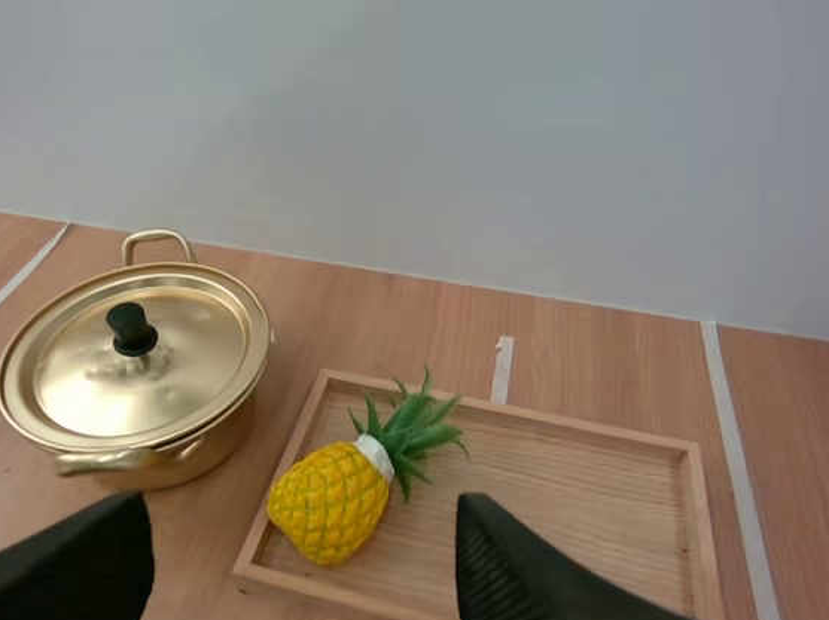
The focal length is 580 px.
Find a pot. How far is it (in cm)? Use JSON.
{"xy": [131, 375], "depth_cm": 35.5}
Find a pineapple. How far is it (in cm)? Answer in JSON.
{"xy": [329, 498], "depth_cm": 30.9}
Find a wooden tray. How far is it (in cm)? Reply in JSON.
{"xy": [613, 497], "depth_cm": 36.9}
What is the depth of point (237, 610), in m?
0.332
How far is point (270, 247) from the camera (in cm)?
55.4
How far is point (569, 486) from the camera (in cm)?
37.4
